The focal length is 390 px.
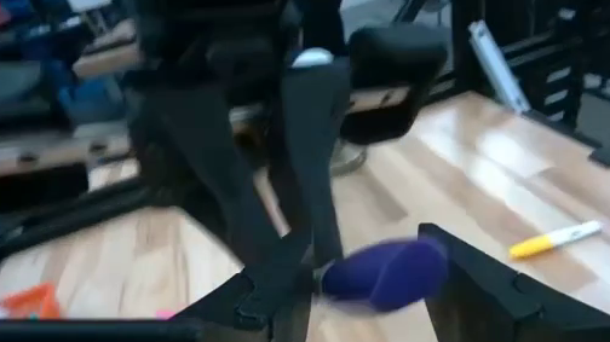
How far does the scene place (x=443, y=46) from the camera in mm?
164

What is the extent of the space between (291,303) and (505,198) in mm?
392

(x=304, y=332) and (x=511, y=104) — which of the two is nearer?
(x=304, y=332)

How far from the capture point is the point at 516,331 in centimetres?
5.8

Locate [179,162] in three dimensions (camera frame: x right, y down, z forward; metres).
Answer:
(-0.039, -0.003, 0.125)

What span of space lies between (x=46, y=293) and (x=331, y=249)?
0.366m

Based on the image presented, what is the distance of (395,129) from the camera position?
19.0cm

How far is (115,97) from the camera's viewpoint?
13.6cm

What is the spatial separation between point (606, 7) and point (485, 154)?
1.311 feet

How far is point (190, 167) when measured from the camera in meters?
0.122

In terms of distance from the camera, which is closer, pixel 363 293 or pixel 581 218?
pixel 363 293

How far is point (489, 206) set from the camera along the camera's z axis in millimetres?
398

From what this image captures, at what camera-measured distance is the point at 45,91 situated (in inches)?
4.90

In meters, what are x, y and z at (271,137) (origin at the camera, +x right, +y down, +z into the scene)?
(-0.012, -0.012, 0.145)

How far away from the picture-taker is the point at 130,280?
1.449ft

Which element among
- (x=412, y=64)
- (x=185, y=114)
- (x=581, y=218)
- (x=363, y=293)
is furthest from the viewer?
(x=581, y=218)

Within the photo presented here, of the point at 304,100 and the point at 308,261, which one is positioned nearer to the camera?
the point at 308,261

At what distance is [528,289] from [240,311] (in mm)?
49

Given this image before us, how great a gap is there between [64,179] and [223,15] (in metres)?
0.081

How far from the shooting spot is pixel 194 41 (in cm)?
14.1

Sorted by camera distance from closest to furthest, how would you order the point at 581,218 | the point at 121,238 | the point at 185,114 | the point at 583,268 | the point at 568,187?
the point at 185,114 → the point at 583,268 → the point at 581,218 → the point at 568,187 → the point at 121,238

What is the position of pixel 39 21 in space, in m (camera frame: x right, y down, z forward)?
(-2.150, -1.219, 3.324)
